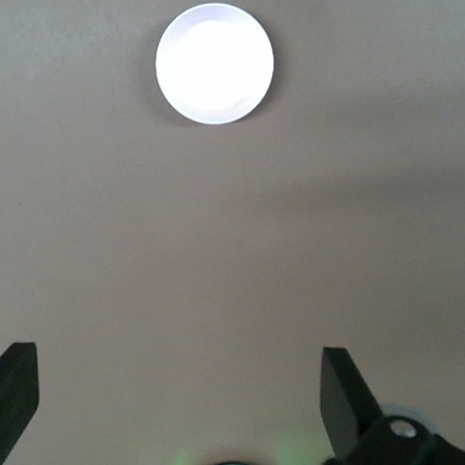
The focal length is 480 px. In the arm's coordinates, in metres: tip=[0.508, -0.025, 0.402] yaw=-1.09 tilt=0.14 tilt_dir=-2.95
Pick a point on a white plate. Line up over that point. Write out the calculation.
White plate: pixel (215, 64)
Spot straight below the gripper: (215, 169)
Error right in the image ≈ 0.003 m
Error up in the image ≈ 0.118 m
Image right, in the arm's axes = (cos(yaw), sin(yaw)) = (cos(-1.09), sin(-1.09)) = (0.462, -0.887)
Image up, in the arm's axes = (-sin(yaw), cos(yaw)) = (0.887, 0.462)
Move = error right × image right + error up × image up = 0.003 × (0.462, -0.887) + 0.118 × (0.887, 0.462) = (0.106, 0.052) m
New position = tip + move = (0.508, -0.025) + (0.106, 0.052) = (0.614, 0.027) m
Distance to move = √(0.106² + 0.052²) = 0.118 m
Already lined up (within 0.02 m)? 0.118 ≥ 0.02, so no
